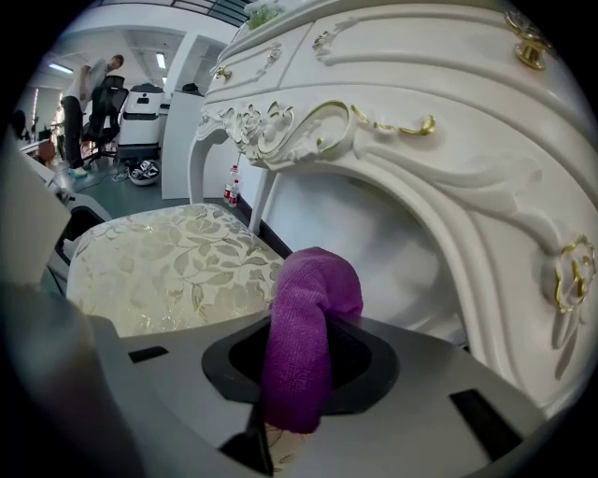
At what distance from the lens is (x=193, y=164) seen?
0.408 metres

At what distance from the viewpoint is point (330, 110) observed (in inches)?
2.87

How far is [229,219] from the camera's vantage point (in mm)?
203

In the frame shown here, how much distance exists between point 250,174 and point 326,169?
1.005m

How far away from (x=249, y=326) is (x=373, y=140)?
12.3cm

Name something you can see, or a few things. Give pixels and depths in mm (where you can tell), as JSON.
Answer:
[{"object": "cloth", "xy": [304, 327], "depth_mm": 70}, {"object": "person", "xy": [80, 94]}, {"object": "seat", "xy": [158, 265]}]

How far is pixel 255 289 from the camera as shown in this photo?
127 millimetres

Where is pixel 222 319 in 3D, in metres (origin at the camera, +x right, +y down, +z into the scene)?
(-0.062, 0.063, 0.093)

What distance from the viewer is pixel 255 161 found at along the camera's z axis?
151 millimetres

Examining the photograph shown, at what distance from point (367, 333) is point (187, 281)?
14.1cm

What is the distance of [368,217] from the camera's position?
18.00 inches

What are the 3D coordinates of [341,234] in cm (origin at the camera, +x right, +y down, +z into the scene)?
(15.4, -1.8, 54.5)

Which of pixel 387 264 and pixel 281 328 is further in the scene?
pixel 387 264

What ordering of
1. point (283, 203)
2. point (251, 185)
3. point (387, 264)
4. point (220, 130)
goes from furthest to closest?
point (251, 185) > point (283, 203) > point (387, 264) > point (220, 130)

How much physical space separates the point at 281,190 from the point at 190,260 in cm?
67.0

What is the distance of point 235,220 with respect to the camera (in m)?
0.211

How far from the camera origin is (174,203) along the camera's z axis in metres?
0.797

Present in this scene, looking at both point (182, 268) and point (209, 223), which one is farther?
point (209, 223)
